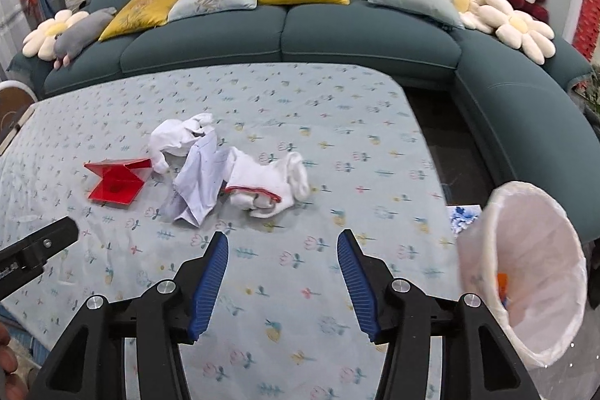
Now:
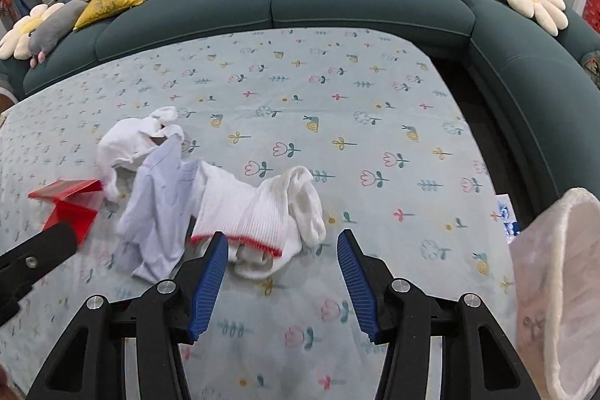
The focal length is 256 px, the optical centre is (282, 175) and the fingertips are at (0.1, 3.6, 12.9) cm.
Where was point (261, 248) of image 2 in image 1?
[269, 195]
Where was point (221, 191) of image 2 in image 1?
[244, 165]
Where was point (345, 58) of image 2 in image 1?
[334, 88]
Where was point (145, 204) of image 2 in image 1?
[194, 169]
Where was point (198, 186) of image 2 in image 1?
[230, 161]
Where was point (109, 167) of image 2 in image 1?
[158, 150]
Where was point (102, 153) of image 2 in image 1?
[154, 140]
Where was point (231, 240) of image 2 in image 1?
[250, 191]
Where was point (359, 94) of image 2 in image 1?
[341, 114]
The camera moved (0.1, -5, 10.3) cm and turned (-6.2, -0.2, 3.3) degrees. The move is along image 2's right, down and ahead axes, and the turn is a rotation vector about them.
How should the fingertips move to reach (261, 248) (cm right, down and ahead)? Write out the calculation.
Match in image 1: (269, 195)
Lens distortion: small
Corrected for the turn = (269, 195) rotated by (6.2, 0.2, -3.3) degrees = (270, 168)
Shift in y = 168 - 248 = -80 px
Pixels from centre = 168 - 175 = -7 px
Depth = (focal length * move down - pixels from centre * move ahead) / shift = (256 * (-5) - (-7) * 10.3) / (-80) = (-1280 - (-72.1)) / (-80) = -1207.9 / (-80) = 15.1 cm
Right of the camera ~ -1.3 cm
Down from the camera ~ 4.5 cm
Offset = (right, down, depth) - fingertips = (-1.3, 4.5, 15.1) - (0.1, 3.6, 12.9) = (-1.4, 0.9, 2.2) cm
If I closed now, would that point be between the fingertips? no
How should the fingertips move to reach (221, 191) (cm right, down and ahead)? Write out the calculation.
Match in image 1: (244, 165)
Lens distortion: small
Corrected for the turn = (244, 165) rotated by (6.2, 0.2, -3.3) degrees = (243, 139)
Shift in y = 139 - 191 = -52 px
Pixels from centre = 139 - 175 = -36 px
Depth = (focal length * move down - pixels from centre * move ahead) / shift = (256 * (-5) - (-36) * 10.3) / (-52) = (-1280 - (-370.8)) / (-52) = -909.2 / (-52) = 17.5 cm
Right of the camera ~ -4.3 cm
Down from the camera ~ 1.2 cm
Offset = (right, down, depth) - fingertips = (-4.3, 1.2, 17.5) - (0.1, 3.6, 12.9) = (-4.4, -2.4, 4.6) cm
If I closed now, would that point be between the fingertips? no
